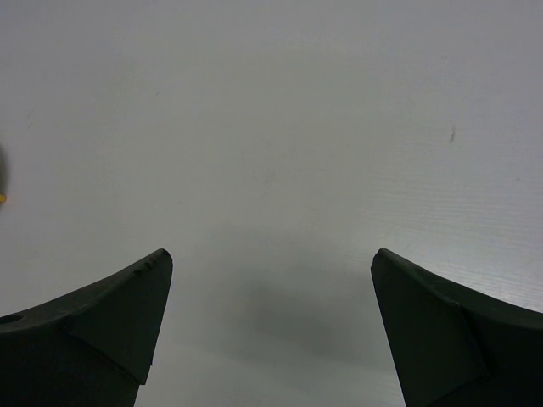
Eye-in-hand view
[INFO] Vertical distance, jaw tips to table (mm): 134
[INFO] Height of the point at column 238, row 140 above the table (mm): 0
